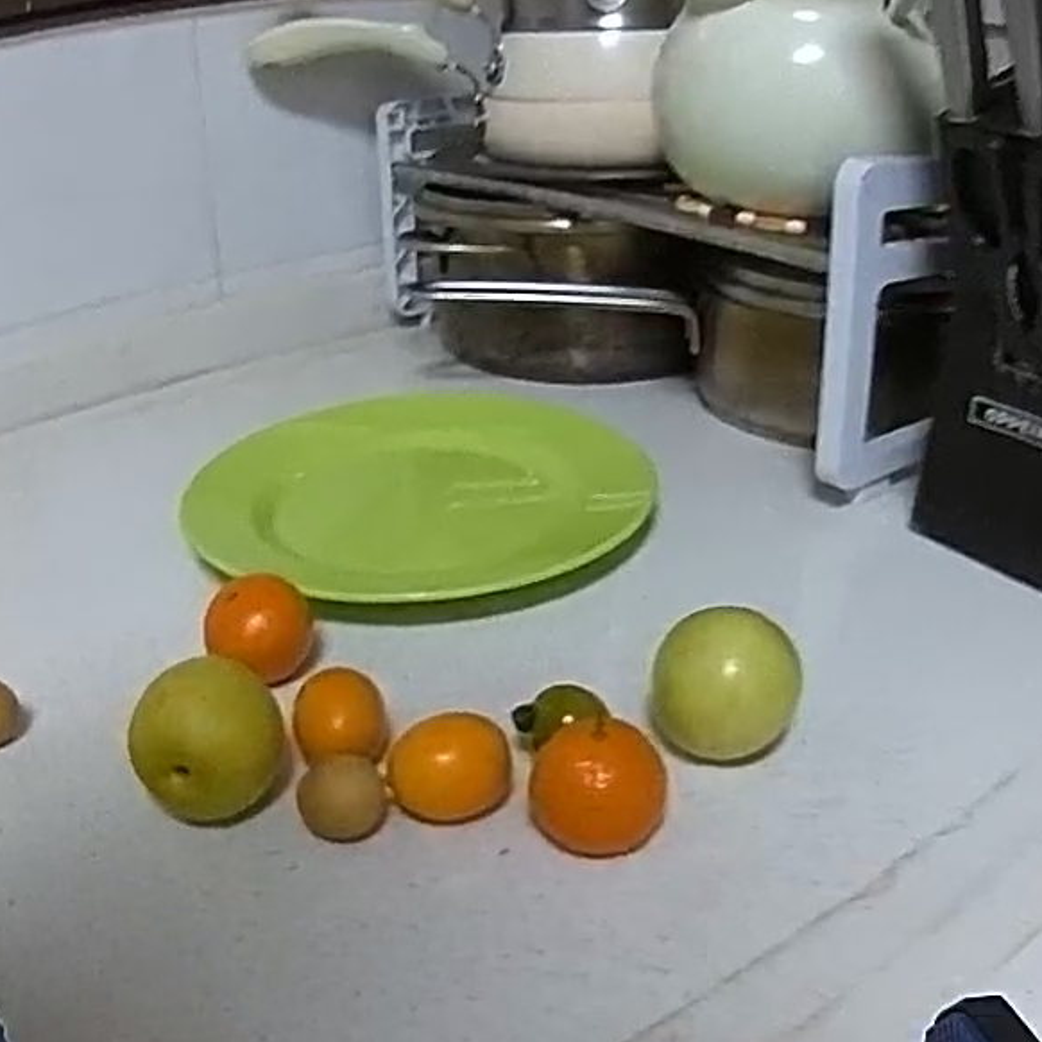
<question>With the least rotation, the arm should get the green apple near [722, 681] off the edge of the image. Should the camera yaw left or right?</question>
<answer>Left</answer>
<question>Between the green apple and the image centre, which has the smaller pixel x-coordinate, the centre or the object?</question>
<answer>The centre</answer>
